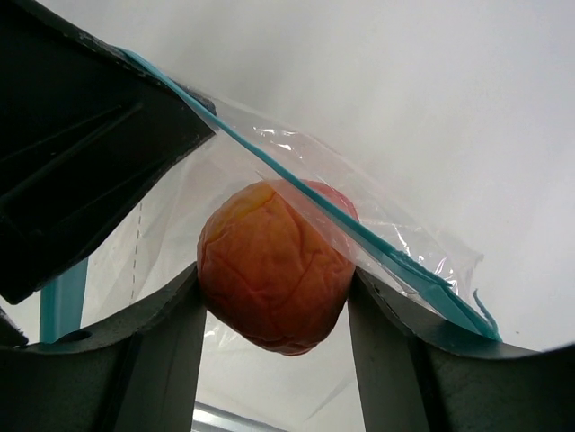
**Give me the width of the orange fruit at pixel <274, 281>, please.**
5.5 cm

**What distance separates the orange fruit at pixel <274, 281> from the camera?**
10.7 cm

